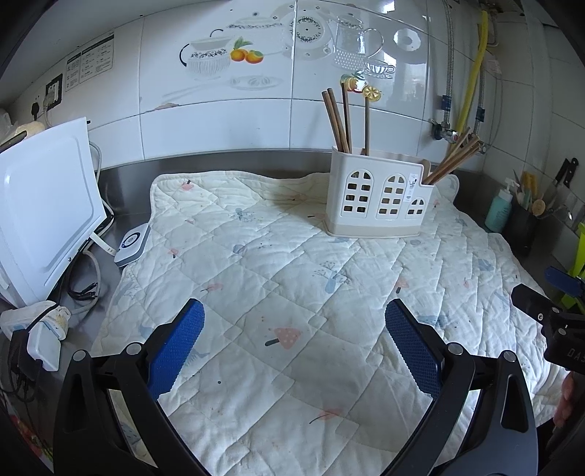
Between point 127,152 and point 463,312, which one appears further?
point 127,152

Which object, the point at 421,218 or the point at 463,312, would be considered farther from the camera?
the point at 421,218

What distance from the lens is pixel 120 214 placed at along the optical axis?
1.410 feet

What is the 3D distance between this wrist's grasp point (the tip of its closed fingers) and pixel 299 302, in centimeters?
13.1

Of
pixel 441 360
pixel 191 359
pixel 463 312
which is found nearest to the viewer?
pixel 441 360

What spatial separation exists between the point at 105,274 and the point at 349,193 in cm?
41.4

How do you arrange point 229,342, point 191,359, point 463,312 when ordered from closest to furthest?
point 191,359
point 229,342
point 463,312

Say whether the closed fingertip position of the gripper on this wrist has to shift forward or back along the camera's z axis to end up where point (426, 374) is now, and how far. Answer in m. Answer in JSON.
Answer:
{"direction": "back", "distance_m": 0.068}

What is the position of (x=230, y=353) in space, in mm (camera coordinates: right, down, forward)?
(-63, 113, 192)

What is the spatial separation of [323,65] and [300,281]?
0.413 meters

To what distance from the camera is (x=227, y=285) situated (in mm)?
269

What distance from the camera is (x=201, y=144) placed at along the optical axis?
1.358ft

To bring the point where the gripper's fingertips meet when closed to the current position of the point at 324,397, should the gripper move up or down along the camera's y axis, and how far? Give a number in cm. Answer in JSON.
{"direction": "down", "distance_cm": 10.6}

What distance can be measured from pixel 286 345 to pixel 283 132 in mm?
394

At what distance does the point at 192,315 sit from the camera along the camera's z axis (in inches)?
3.64

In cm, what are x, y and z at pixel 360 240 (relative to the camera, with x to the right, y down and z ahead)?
(11.2, 0.6, 37.2)

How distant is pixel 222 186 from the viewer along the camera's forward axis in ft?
1.420

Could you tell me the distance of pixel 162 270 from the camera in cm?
28.0

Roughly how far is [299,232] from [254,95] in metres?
0.284

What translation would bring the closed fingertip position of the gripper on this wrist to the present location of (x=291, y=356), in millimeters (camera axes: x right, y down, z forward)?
(-3, 80, 65)

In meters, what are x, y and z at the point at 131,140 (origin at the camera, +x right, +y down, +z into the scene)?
(-0.361, -0.213, 0.368)

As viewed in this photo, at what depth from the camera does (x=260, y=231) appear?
377 millimetres

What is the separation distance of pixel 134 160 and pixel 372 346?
0.560 meters

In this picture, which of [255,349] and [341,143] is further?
[341,143]

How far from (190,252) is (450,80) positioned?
67.2cm

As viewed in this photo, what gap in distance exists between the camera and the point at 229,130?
0.409 metres

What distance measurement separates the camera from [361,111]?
0.422 metres
